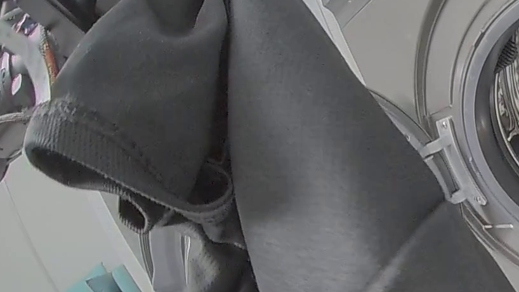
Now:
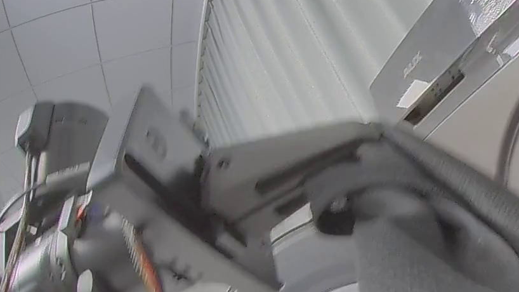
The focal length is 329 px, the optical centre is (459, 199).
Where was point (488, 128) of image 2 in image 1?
[413, 6]
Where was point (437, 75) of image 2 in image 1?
out of view
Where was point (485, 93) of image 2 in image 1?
out of view
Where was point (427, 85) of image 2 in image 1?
out of view
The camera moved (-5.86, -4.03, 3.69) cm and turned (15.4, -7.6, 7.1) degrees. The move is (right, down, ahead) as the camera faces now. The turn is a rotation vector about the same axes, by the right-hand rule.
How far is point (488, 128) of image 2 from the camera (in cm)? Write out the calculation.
In image 1: (413, 6)
Lens distortion: too large to triangulate
Estimated depth ≈ 37.4 cm
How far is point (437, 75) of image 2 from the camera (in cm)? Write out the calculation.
In image 1: out of view, so can't triangulate
Estimated depth ≈ 37.2 cm
